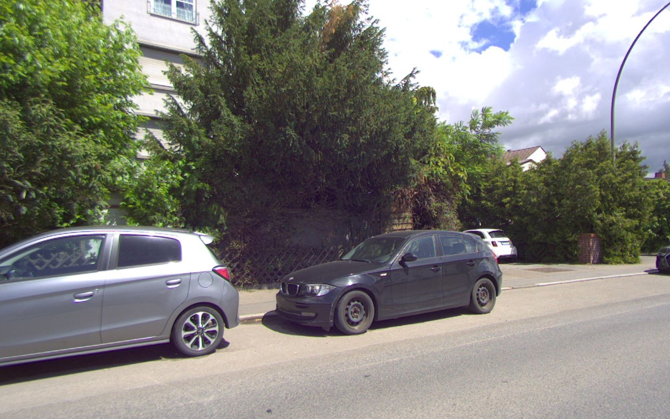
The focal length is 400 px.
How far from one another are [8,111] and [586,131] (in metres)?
20.4

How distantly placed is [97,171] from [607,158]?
59.1 feet

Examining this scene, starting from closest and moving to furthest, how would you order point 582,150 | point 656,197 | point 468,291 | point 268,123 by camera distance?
point 468,291 < point 268,123 < point 582,150 < point 656,197

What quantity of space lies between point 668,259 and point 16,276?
1634 centimetres

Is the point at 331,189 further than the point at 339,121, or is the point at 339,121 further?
the point at 331,189

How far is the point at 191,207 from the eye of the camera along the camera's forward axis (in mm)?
8453

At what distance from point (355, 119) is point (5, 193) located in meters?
6.30

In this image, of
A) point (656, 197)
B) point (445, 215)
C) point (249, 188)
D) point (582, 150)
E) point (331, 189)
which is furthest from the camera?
point (656, 197)

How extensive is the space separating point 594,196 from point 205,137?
15039 millimetres

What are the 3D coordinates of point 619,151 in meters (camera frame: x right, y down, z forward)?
(12.05, -2.36, 16.95)

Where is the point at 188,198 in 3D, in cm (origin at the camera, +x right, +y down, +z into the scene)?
(-311, -23, 836)

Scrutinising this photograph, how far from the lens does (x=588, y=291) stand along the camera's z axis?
8.95 metres

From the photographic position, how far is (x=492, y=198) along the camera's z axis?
20.0 metres

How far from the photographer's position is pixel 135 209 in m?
8.20

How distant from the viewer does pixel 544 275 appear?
11.5m

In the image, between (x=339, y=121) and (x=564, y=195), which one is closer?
(x=339, y=121)

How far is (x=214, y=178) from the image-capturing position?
8342mm

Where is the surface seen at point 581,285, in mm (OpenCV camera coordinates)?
(6218, 1829, 10056)

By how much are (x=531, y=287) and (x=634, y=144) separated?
11.3 m

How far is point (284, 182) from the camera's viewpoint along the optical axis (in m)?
9.14

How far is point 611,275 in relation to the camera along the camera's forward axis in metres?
12.0

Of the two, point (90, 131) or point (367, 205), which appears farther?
point (367, 205)

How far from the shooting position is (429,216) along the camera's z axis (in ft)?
40.3
